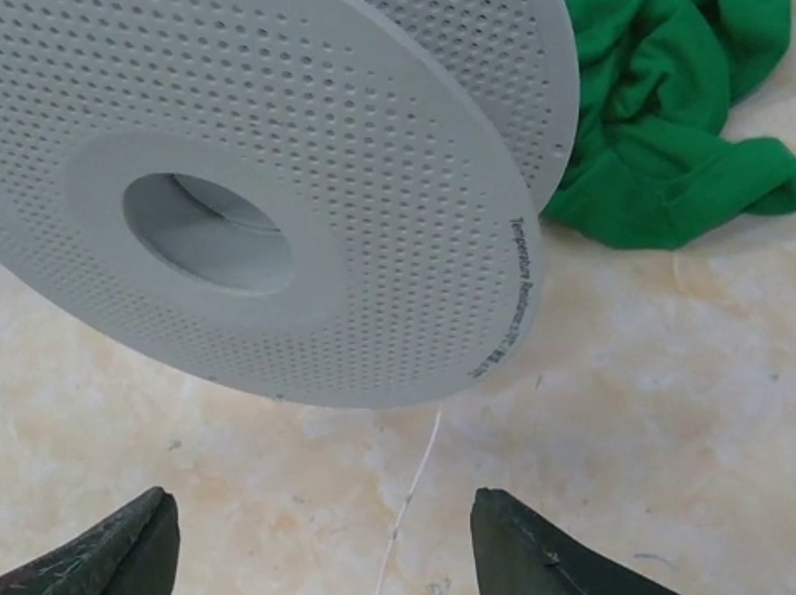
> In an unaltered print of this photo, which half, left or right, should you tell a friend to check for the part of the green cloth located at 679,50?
right
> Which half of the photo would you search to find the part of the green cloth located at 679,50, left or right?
right
